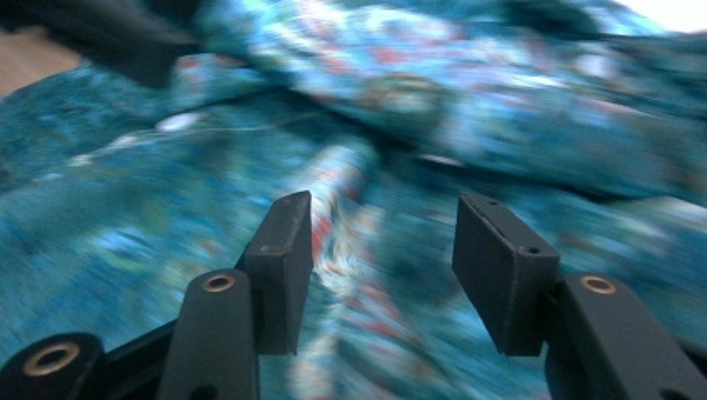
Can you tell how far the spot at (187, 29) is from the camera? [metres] 0.167
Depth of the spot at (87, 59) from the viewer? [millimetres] 114
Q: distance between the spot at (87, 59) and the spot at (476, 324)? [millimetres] 150
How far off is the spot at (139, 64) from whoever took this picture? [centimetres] 11.7
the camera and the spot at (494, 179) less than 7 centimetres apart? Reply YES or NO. NO
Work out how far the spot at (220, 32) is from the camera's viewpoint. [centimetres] 17.1
